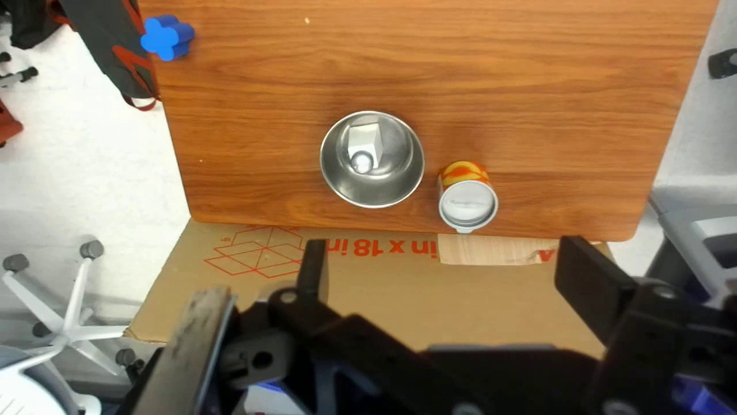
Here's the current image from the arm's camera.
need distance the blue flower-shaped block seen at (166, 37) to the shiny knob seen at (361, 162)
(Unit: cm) Best guess: 23.9 cm.
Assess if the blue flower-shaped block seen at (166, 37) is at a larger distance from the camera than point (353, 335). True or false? True.
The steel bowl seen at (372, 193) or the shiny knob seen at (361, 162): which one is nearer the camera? the shiny knob
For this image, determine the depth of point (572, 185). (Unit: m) 0.518 m, roughly.
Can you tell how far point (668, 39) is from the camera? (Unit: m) Depth: 0.429 m.
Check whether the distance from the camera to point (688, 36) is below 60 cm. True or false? True.
